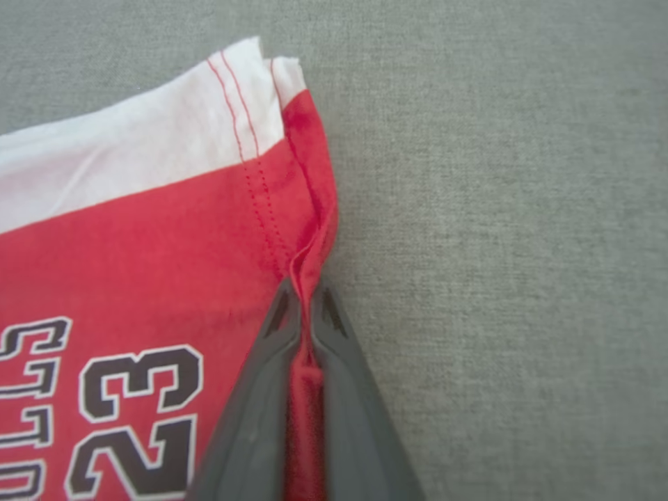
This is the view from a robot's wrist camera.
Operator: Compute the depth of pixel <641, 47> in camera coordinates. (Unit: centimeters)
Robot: 13.5
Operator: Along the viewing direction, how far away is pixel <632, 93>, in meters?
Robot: 0.124
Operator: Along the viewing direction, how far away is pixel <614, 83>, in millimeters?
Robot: 126
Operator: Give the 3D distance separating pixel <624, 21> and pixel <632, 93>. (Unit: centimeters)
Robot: 4.4
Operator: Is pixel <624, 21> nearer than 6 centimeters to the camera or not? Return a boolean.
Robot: False
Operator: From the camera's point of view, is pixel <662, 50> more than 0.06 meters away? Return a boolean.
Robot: True
